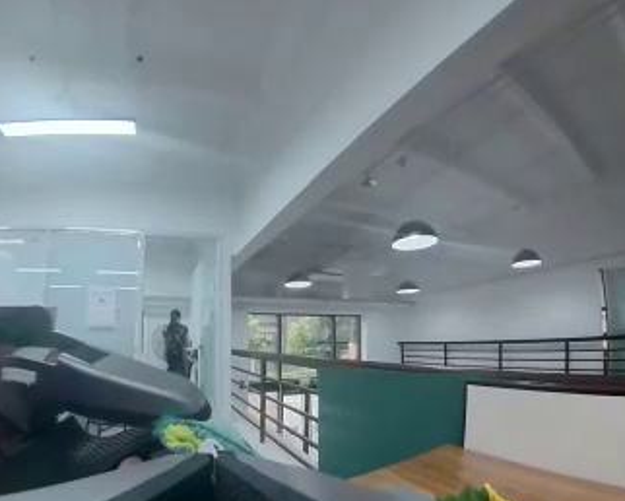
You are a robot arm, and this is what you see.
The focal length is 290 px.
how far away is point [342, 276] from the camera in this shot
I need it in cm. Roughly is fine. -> about 551 cm
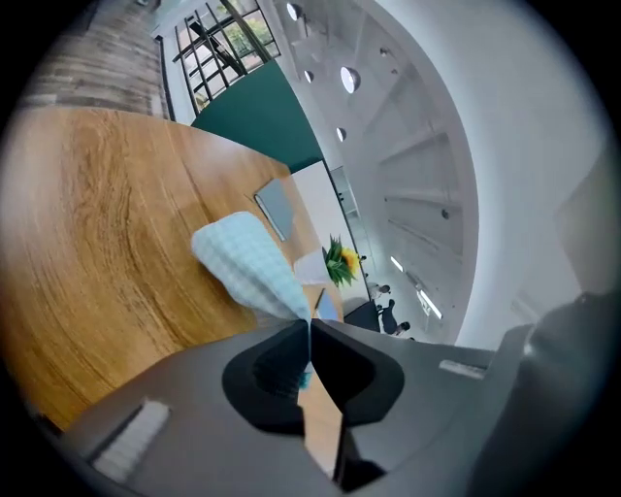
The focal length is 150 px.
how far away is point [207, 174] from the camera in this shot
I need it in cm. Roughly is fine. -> about 20 cm
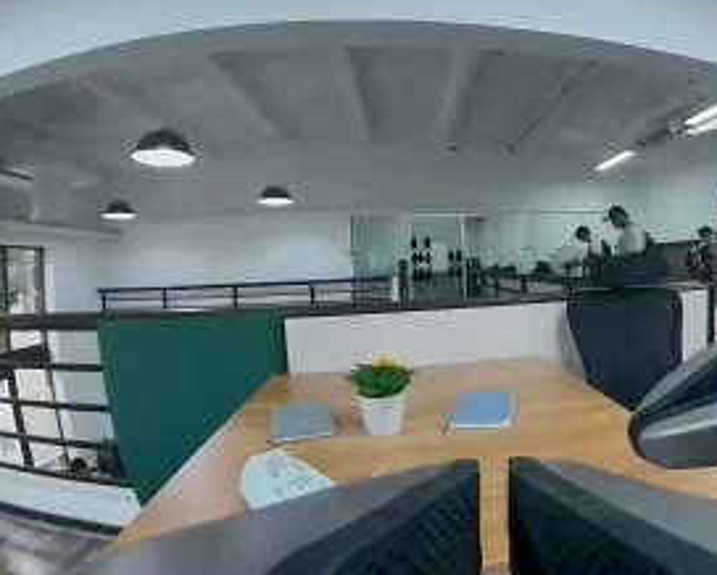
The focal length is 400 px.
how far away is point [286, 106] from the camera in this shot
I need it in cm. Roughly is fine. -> about 454 cm
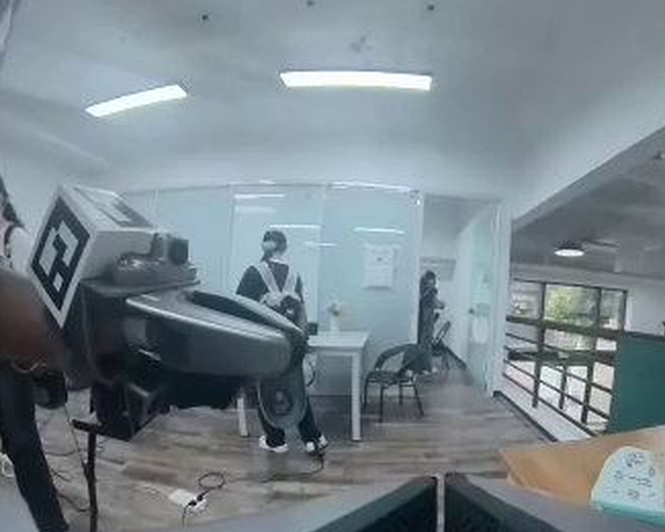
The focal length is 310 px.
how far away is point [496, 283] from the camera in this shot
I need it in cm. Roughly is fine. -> about 304 cm
